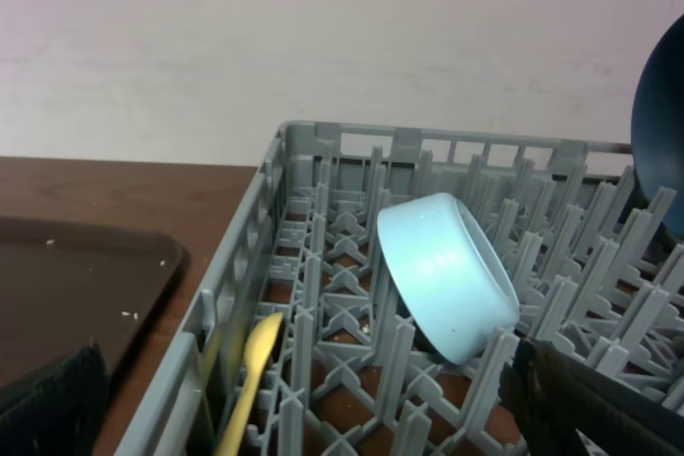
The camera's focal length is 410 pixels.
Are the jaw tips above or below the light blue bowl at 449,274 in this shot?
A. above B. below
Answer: B.
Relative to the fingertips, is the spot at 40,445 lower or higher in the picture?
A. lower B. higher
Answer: A.
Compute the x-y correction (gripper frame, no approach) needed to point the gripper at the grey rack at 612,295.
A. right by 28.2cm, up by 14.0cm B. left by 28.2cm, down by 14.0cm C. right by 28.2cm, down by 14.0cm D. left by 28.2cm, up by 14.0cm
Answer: C.
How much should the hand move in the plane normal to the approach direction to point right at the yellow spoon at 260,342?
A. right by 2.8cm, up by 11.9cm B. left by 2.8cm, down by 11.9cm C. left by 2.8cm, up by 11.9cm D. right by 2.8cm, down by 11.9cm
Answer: B.
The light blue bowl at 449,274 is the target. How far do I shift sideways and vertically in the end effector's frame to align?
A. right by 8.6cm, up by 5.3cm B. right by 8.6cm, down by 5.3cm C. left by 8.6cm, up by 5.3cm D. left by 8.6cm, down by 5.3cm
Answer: B.
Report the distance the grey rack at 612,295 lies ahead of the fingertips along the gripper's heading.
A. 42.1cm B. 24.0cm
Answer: B.
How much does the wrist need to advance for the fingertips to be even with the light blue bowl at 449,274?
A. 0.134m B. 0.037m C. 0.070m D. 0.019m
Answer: A.
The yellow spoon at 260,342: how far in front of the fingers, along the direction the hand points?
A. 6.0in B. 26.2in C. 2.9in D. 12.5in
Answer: A.
